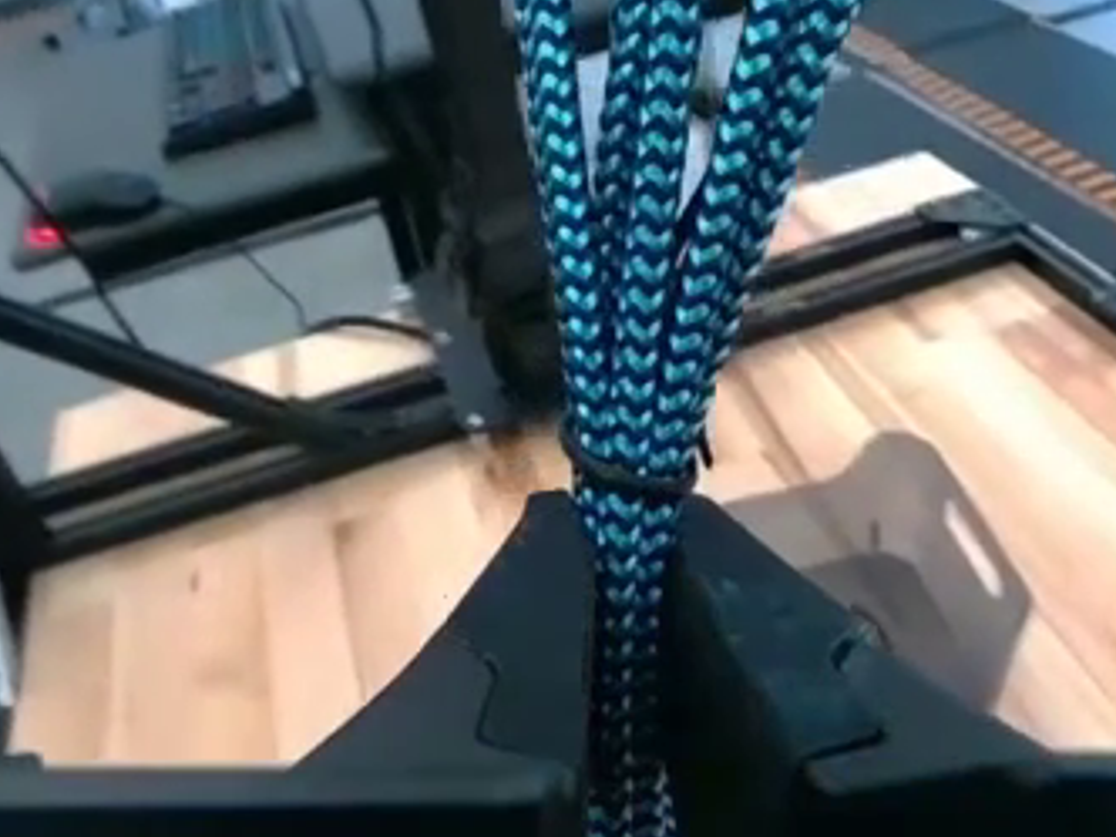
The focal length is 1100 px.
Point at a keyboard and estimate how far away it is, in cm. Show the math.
Location: (240, 89)
Edges: (169, 83), (292, 47)
Size in pixels = √((292 - 169)² + (83 - 47)²) = 128 px
Physical size ≈ 13.7 cm
Distance from the camera = focal length × physical size / size in pixels = 1100 × 13.7 / 128 = 117.7 cm
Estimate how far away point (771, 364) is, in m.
0.756
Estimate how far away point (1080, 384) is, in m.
0.685
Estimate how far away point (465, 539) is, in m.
0.673
